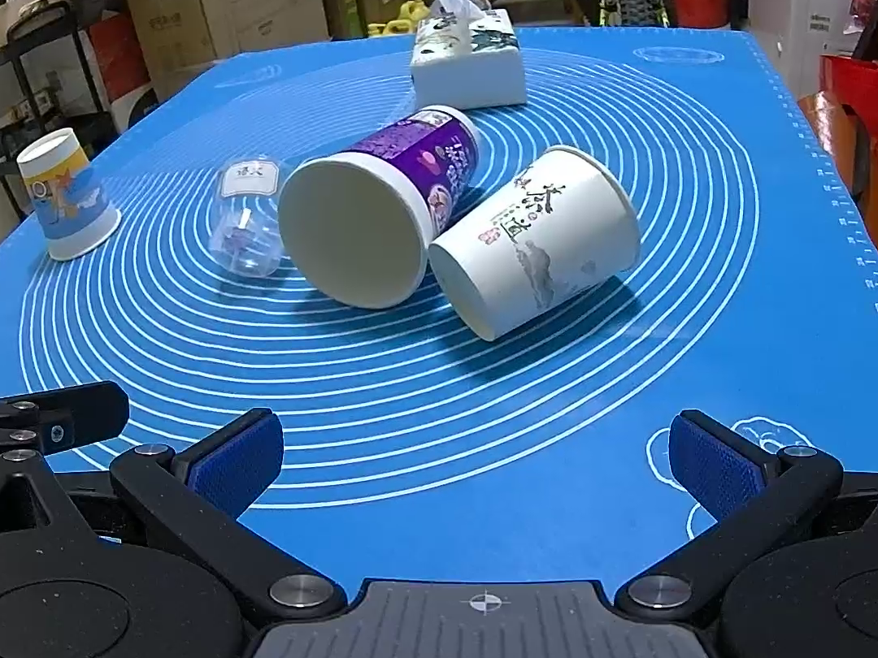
To be in the horizontal centre of the wrist-camera image, the blue cartoon paper cup located at (78, 215) would need to be nudged to the right.
Since the purple-and-white cup located at (362, 212) won't move, the blue cartoon paper cup located at (78, 215) must go to the right in the image to meet it.
Which way the blue cartoon paper cup located at (78, 215) moves to reach the white tissue box located at (462, 65), left or right in the image: right.
To reach the white cup located at (552, 234), the purple-and-white cup located at (362, 212) would have to move horizontally in the image, toward the right.
The white cup located at (552, 234) is the target; the vertical direction the white tissue box located at (462, 65) needs to travel in the image is down.
The answer for where the purple-and-white cup located at (362, 212) is vertically in the image relative to the white tissue box located at (462, 65) is down.
In terms of distance from the viewer, the white tissue box located at (462, 65) is, compared with the purple-and-white cup located at (362, 212), farther.
